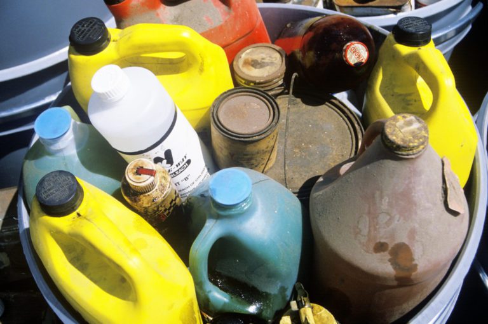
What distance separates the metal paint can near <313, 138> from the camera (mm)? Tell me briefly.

It's about 1057 mm away.

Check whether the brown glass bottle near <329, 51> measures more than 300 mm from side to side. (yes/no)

No.

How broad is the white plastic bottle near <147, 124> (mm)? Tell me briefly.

The white plastic bottle near <147, 124>: about 100 mm.

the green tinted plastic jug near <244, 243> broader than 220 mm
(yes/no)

No.

